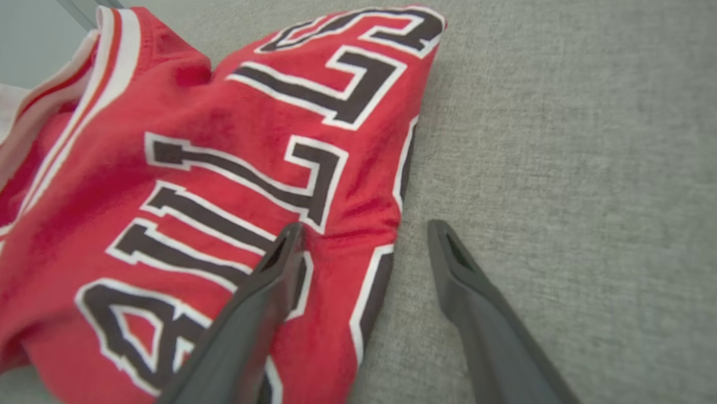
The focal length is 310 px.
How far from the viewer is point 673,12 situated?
11.5cm

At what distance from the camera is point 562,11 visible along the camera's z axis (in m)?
0.132

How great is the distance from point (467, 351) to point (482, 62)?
0.366 feet

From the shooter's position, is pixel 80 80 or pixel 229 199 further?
pixel 80 80

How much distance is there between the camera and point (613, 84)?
0.106 m

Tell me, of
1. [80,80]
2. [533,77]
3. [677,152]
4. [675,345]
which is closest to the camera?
[675,345]

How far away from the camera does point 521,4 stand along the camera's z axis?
142 millimetres

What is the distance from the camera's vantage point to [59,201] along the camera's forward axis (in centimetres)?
9.8

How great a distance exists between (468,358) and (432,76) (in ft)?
0.358

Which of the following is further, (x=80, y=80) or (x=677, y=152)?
(x=80, y=80)

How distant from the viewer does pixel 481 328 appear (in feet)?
0.226

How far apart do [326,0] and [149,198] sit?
0.174 metres

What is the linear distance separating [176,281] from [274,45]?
3.47 inches

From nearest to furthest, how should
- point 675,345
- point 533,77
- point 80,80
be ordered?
point 675,345
point 533,77
point 80,80

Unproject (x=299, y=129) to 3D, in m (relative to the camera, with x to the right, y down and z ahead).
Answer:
(-0.019, -0.023, 0.101)

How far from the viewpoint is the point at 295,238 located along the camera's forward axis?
0.311 feet

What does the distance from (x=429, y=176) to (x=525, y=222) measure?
33 millimetres

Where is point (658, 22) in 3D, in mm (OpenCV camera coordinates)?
(115, -69, 114)

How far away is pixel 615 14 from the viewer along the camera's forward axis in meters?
0.123

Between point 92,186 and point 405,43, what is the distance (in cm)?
11.3

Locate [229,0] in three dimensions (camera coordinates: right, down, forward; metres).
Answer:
(-0.112, -0.174, 0.266)

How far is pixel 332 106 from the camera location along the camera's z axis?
0.099 m

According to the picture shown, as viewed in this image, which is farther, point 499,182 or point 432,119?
point 432,119
